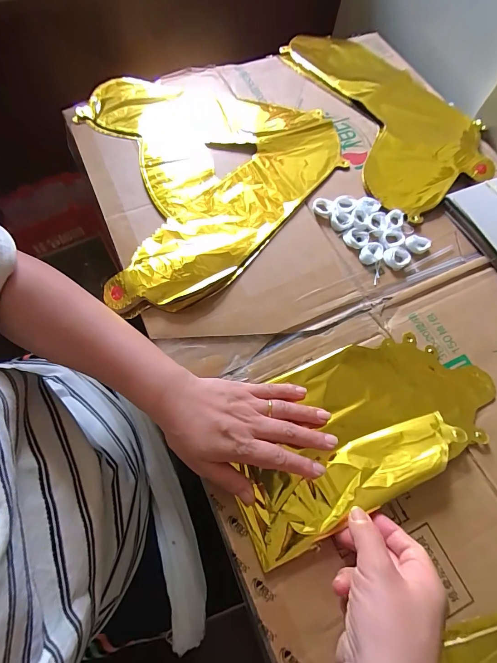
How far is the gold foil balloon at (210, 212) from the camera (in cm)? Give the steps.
Opposite edges: (72, 120), (332, 122)
True size ≈ 35.5 cm
Apparent size = sqrt((332 - 72)^2 + (122 - 120)^2) = 260 px
Focal length ≈ 340 px
Distance from the camera = focal length * true size / apparent size = 340 * 35.5 / 260 = 46.4 cm
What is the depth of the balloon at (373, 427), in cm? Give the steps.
Opposite edges: (243, 519), (489, 374)
True size ≈ 28.4 cm
Apparent size = sqrt((489 - 243)^2 + (519 - 374)^2) = 286 px
Distance from the camera = focal length * true size / apparent size = 340 * 28.4 / 286 = 33.8 cm
